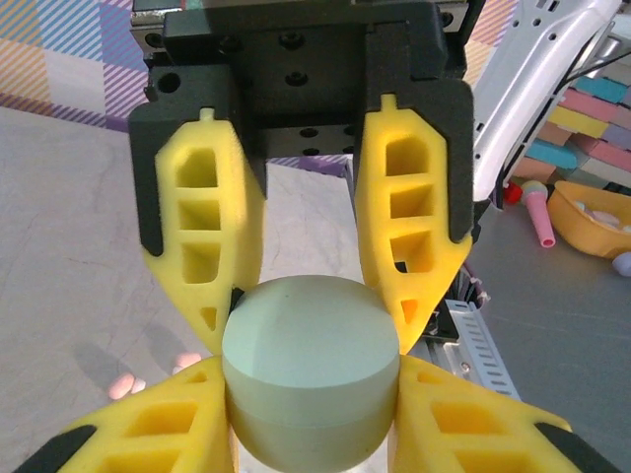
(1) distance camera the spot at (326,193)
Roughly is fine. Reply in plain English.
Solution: Somewhere near 63 cm.
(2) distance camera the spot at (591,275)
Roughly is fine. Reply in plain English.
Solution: Somewhere near 63 cm.
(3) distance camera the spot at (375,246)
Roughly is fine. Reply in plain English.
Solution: Somewhere near 10 cm.
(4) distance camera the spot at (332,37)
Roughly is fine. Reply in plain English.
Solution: Somewhere near 10 cm.
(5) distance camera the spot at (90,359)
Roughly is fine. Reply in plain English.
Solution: Somewhere near 32 cm.
